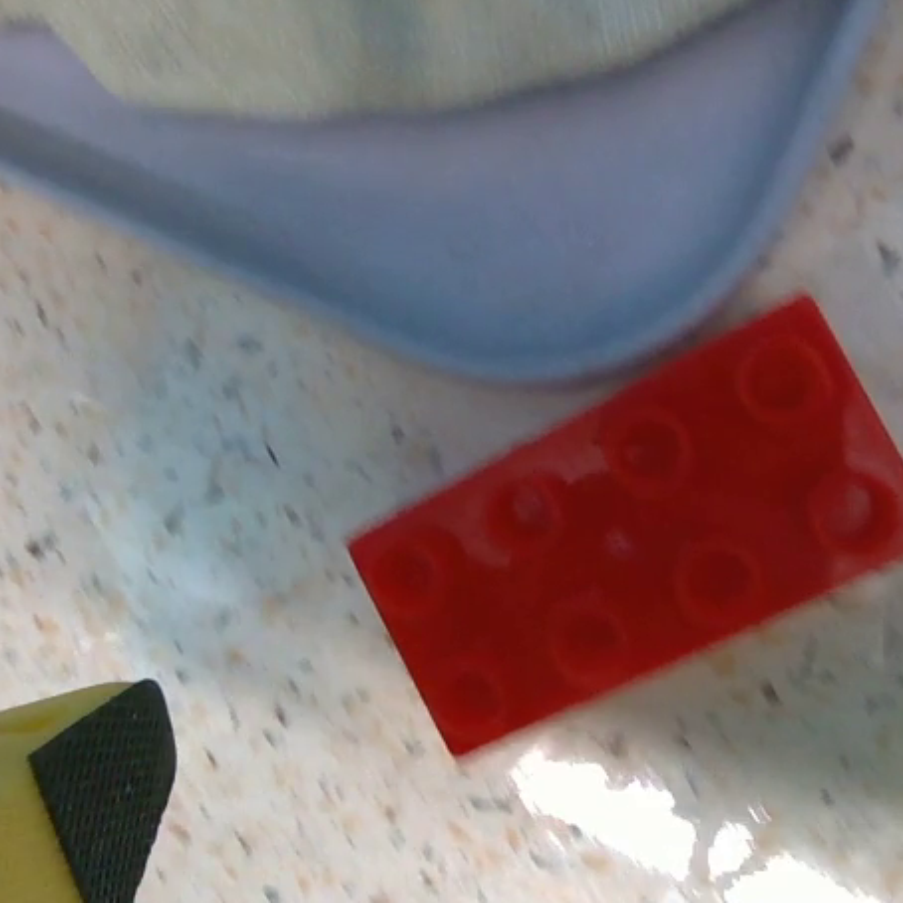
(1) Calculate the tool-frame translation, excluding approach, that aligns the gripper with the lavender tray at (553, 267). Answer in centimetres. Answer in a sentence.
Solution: In the gripper frame, pointing the fingers straight at the lavender tray at (553, 267) calls for a shift of 0.1 centimetres right and 4.6 centimetres up.
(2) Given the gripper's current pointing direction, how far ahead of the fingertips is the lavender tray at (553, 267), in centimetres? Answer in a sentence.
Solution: The lavender tray at (553, 267) lies ahead of the gripper tips, along the gripper axis, by 3.7 centimetres.
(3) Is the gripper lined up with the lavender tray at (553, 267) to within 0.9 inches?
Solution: no
